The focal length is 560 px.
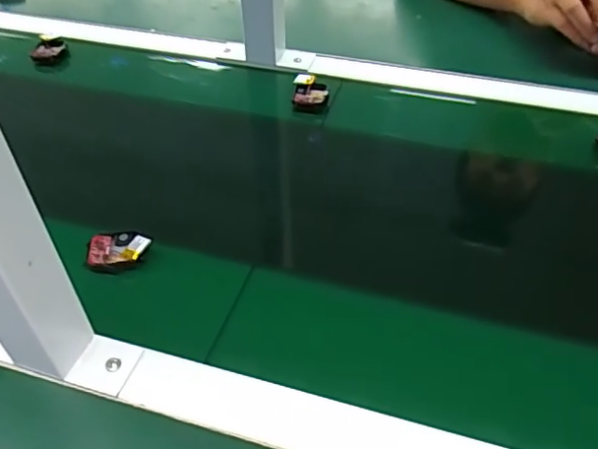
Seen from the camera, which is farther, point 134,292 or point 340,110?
point 340,110

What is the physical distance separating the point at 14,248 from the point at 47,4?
2.125ft

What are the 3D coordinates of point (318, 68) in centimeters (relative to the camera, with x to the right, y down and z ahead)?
(2.3, -18.8, 67.0)

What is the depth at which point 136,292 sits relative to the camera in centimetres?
44.4

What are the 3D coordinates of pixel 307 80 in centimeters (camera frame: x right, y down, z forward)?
(0.9, -16.3, 63.2)

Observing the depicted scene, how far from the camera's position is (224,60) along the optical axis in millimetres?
684

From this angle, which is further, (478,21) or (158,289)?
(478,21)

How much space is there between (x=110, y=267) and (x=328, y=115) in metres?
0.292

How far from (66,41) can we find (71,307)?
48.0 cm

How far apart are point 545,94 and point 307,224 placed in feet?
1.476

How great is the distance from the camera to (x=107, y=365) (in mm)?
381

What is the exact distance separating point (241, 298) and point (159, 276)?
0.244 ft

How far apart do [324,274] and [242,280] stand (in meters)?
0.544

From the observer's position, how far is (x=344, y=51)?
0.829m

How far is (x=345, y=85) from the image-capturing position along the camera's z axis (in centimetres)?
64.8

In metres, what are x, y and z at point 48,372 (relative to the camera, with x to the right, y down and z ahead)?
(-0.165, 0.098, 0.368)

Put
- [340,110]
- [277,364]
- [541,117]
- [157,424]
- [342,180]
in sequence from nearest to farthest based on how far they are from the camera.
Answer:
1. [157,424]
2. [277,364]
3. [340,110]
4. [541,117]
5. [342,180]

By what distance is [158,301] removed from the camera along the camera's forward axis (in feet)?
1.444

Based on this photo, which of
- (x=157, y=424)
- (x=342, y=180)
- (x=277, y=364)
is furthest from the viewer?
(x=342, y=180)

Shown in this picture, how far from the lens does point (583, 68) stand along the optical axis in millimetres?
727

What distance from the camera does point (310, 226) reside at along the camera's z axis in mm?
969

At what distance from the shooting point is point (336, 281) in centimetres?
98.5

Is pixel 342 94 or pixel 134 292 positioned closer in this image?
pixel 134 292
